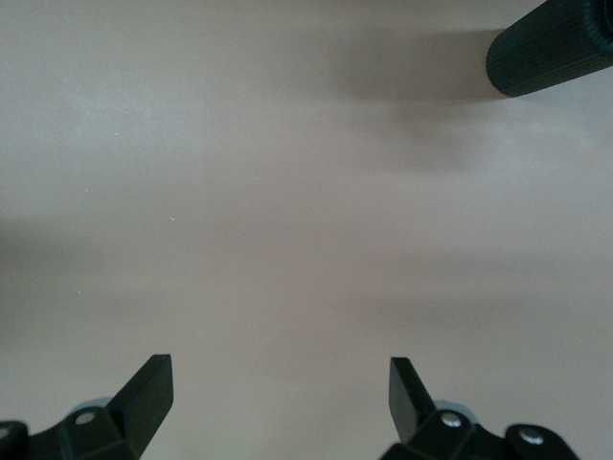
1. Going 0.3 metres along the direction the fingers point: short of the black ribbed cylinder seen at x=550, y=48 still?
No.
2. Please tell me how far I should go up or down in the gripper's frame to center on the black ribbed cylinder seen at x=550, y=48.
You'd move 22.5 centimetres up.
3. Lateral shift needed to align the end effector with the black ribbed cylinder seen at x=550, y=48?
Best guess: 26.7 centimetres to the right.
